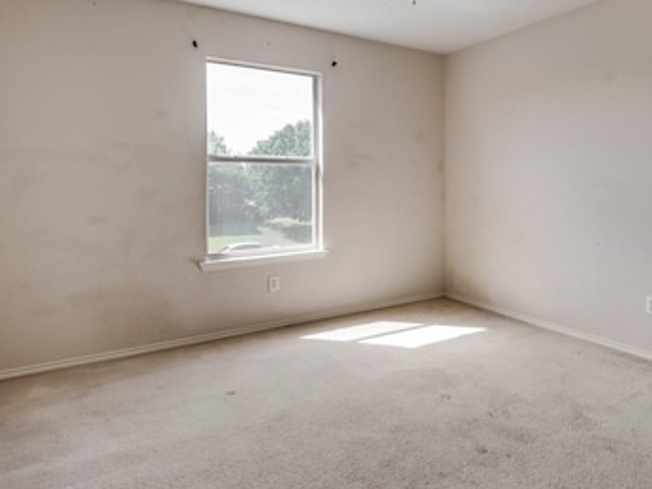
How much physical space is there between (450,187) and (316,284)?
5.20 feet

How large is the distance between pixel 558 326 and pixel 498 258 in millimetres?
800

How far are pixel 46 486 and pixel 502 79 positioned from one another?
12.5 ft

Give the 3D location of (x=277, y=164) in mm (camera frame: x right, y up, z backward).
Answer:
(-359, 659, -4177)

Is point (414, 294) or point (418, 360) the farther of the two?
point (414, 294)

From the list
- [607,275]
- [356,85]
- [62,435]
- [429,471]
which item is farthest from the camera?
[356,85]

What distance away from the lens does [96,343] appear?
12.3 ft

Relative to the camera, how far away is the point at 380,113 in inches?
175

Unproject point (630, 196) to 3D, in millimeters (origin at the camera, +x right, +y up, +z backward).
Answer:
(2007, 306, -3002)

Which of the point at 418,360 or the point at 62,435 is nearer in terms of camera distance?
the point at 62,435

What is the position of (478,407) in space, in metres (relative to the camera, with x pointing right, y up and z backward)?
(0.80, -0.83, -2.61)

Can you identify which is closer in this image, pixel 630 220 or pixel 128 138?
pixel 630 220

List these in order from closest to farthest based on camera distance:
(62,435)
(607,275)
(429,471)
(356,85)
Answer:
(429,471)
(62,435)
(607,275)
(356,85)

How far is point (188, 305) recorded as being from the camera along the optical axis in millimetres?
3960

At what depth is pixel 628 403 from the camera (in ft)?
8.17

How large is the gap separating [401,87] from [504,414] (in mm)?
3045

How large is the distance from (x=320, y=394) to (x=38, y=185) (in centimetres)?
214

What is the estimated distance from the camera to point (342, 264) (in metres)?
4.45

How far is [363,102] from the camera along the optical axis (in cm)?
436

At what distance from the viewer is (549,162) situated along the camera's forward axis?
3618 mm

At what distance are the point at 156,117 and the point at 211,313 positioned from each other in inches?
56.9

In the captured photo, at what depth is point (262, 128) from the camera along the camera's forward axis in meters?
4.10

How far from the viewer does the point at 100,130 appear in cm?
358
